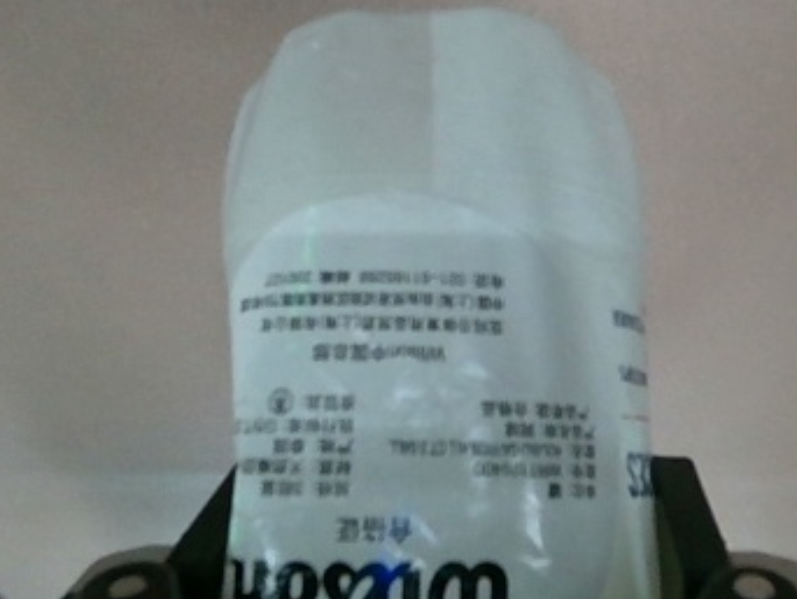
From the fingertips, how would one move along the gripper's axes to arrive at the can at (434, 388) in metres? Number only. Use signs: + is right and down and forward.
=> (-0.002, -0.038, -0.038)
